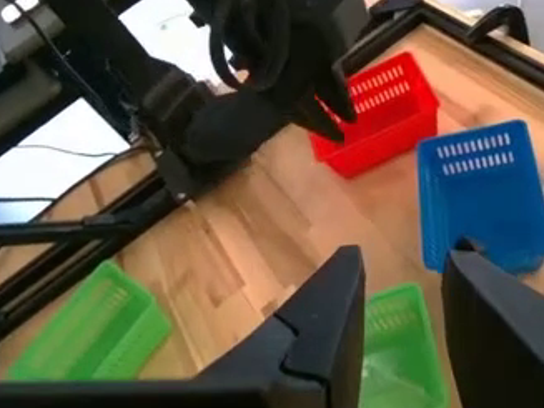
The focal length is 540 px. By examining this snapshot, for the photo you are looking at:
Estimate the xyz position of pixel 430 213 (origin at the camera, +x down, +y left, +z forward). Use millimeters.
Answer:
(10, -155, 513)

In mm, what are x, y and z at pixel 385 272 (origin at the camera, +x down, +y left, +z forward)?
(71, -119, 559)

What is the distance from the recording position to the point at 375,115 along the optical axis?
696 mm

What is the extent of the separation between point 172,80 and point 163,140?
0.08 m

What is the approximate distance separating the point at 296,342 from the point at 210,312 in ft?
1.91

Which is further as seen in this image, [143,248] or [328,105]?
[143,248]

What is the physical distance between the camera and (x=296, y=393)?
4.2 cm

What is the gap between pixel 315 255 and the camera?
0.61 meters

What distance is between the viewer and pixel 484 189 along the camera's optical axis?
55.7 cm

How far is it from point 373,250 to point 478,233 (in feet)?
0.37

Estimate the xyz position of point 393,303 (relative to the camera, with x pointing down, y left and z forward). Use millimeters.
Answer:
(90, -110, 482)

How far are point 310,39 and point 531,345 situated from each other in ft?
1.04

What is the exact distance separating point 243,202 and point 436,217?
274mm

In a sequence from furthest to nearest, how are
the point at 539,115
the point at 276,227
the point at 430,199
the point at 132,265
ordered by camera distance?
the point at 132,265, the point at 276,227, the point at 539,115, the point at 430,199

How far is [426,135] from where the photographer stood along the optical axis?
0.62 m

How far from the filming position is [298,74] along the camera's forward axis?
0.36 m

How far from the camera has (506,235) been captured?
51.4 cm

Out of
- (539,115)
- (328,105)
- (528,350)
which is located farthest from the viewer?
(539,115)

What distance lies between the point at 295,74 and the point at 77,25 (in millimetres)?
316

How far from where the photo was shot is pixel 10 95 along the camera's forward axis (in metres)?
1.05

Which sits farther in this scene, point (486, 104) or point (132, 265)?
point (132, 265)

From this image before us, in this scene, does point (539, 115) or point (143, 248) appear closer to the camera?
point (539, 115)

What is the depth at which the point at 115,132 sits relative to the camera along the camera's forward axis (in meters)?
0.96
